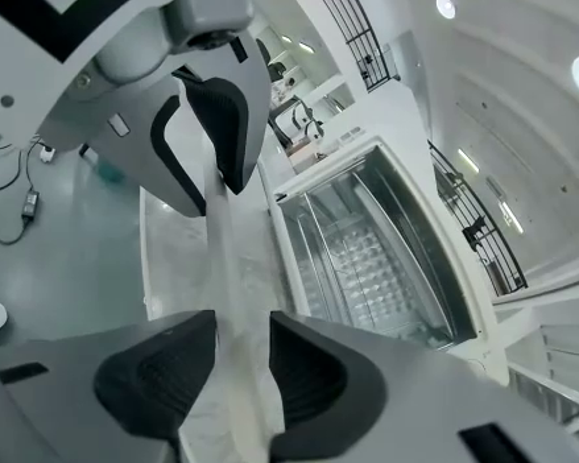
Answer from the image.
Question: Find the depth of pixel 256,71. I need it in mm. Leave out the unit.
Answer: 86

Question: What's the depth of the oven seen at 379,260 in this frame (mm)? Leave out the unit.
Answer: 494

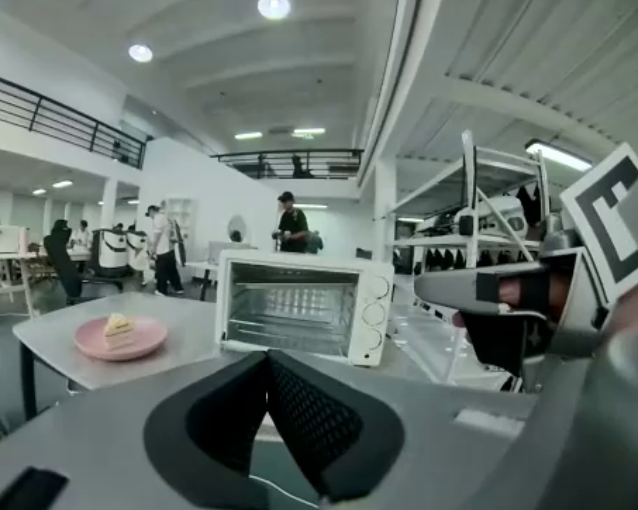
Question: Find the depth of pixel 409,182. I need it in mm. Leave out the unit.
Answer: 3863

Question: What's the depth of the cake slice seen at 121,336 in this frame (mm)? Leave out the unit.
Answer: 356

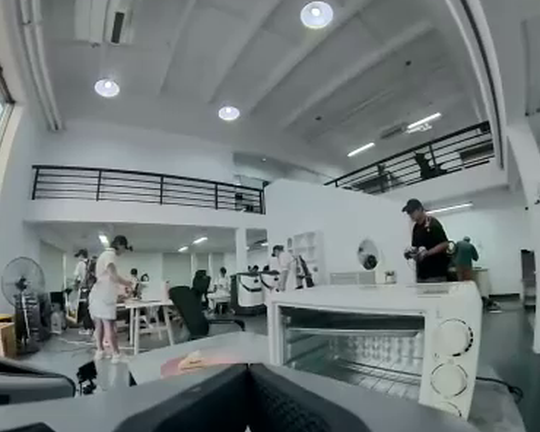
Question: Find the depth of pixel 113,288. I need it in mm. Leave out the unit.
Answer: 2078

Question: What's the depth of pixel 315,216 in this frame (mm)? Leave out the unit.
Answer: 4823

